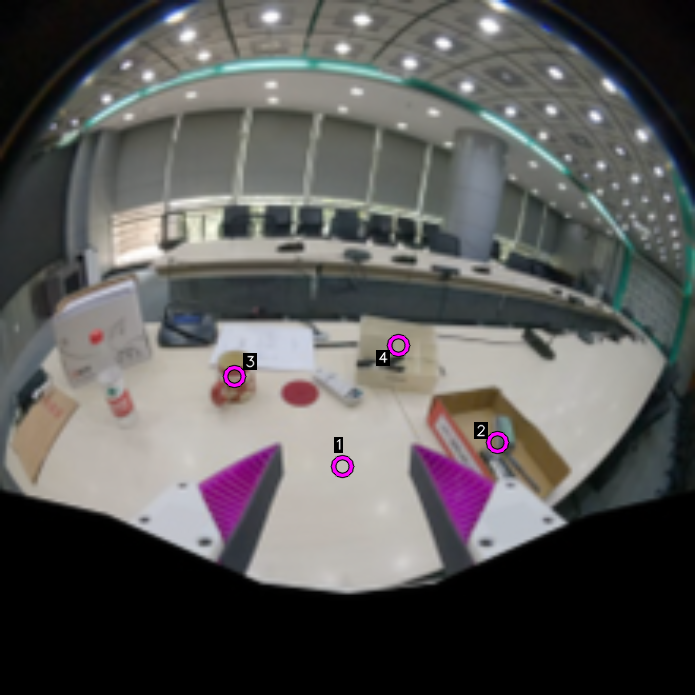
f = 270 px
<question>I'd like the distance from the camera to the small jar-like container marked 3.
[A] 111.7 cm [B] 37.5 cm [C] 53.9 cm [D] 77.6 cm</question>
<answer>[C] 53.9 cm</answer>
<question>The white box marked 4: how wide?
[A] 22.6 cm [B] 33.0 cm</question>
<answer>[A] 22.6 cm</answer>
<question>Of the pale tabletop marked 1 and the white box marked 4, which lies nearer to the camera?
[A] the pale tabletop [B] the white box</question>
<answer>[A] the pale tabletop</answer>
